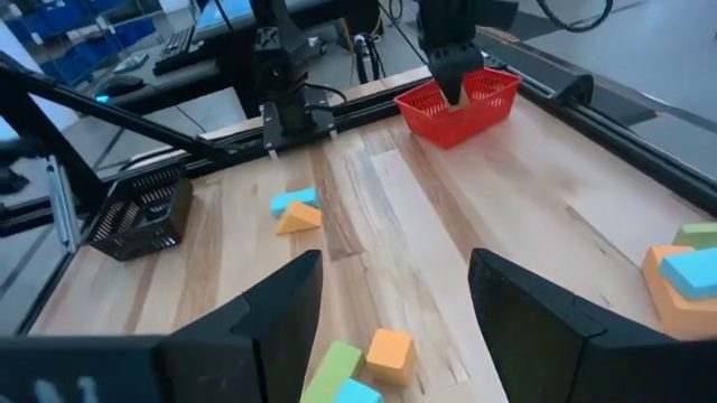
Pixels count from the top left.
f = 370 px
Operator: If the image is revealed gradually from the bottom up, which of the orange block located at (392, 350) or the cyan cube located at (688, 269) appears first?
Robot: the orange block
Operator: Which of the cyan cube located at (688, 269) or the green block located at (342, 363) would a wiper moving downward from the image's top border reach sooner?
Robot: the cyan cube
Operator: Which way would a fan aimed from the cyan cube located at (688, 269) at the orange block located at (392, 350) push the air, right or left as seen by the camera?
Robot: left
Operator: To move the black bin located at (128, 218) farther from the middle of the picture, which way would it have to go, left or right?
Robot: left
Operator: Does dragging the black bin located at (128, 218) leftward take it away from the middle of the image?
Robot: yes
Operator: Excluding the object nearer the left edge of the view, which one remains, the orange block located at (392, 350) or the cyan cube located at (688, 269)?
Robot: the cyan cube
